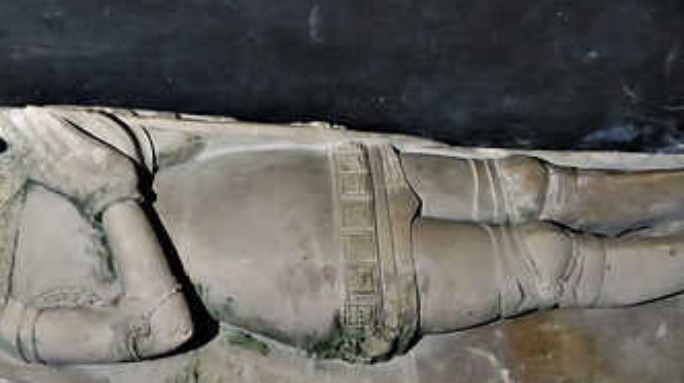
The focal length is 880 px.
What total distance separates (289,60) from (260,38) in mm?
139

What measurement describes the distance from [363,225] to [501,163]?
540mm

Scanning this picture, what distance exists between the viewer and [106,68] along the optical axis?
300 centimetres

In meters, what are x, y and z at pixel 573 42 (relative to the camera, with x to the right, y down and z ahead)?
(0.77, -0.50, 3.09)

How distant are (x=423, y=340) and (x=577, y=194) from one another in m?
0.66

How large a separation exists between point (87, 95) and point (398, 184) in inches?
46.5

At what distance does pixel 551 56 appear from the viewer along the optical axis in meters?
3.12

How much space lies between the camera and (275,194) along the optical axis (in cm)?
261

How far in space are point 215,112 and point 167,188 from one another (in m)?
0.61

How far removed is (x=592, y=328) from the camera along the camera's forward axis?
292 centimetres

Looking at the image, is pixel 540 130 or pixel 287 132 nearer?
pixel 287 132

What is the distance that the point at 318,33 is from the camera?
2970 mm

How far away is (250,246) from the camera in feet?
8.27

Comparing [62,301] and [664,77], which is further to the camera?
[664,77]

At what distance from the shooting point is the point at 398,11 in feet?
9.59

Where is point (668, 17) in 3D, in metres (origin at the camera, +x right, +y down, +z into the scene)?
(1.07, -0.57, 3.05)

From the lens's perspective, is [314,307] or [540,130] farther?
[540,130]

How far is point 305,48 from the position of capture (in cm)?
301

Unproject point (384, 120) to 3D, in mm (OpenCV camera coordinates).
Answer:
(151, -259, 3278)

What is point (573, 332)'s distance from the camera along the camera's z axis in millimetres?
2905

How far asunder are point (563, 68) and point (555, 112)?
0.21m
